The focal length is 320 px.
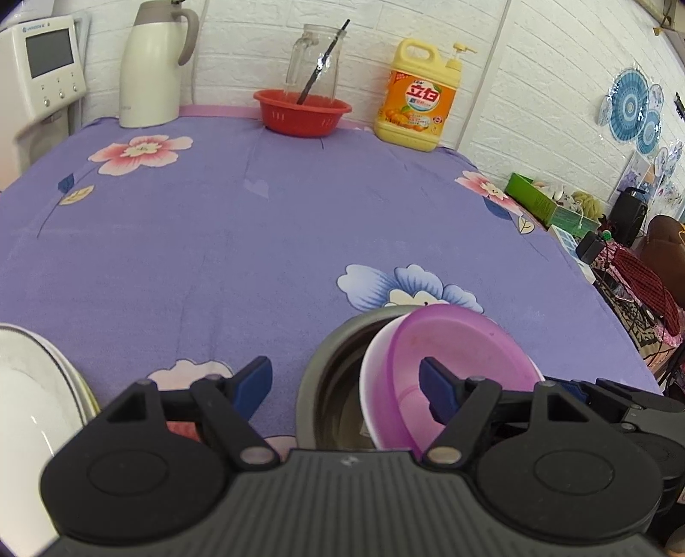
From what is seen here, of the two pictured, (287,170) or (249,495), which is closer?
(249,495)

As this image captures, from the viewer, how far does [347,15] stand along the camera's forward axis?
489 millimetres

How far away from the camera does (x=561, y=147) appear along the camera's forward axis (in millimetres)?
795

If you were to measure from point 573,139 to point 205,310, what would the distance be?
3.658 ft

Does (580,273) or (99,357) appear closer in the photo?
(99,357)

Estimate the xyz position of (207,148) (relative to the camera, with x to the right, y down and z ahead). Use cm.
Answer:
(-21.2, -19.8, 39.7)

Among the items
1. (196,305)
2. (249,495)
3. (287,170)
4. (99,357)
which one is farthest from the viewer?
(287,170)

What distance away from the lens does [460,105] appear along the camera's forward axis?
2.217 feet

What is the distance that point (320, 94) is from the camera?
498mm

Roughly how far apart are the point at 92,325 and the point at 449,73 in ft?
2.251

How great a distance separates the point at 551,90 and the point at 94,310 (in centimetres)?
106.1

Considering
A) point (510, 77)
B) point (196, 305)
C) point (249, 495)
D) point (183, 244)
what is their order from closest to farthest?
point (249, 495) → point (196, 305) → point (183, 244) → point (510, 77)

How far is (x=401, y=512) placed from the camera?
44 mm

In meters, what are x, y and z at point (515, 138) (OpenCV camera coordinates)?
(0.461, -0.418, 0.759)

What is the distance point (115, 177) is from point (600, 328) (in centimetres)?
61.3

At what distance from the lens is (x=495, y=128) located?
28.85 inches

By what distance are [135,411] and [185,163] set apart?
14.39 inches

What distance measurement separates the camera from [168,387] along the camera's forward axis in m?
0.150

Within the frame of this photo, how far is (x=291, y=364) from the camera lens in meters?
0.185

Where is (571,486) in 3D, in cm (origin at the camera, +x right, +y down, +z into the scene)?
(4.2, 3.9, 4.2)

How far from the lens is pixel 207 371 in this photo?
0.542ft

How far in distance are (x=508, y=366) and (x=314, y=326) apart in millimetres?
126

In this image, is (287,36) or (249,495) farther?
(287,36)
